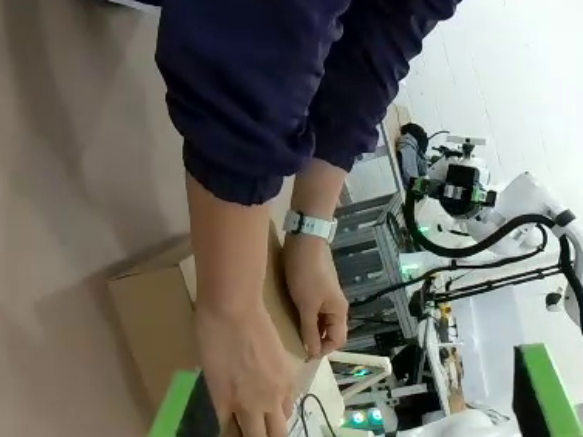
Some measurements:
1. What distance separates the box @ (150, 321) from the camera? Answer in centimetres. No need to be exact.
About 51 centimetres from the camera.
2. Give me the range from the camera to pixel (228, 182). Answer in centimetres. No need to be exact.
Maybe 42 centimetres.
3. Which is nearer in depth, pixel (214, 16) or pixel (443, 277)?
Pixel (214, 16) sits closer.
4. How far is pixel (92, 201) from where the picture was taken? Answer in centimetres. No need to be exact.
The camera is 51 centimetres from pixel (92, 201).
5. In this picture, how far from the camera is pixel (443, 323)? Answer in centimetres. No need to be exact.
Depth: 292 centimetres.
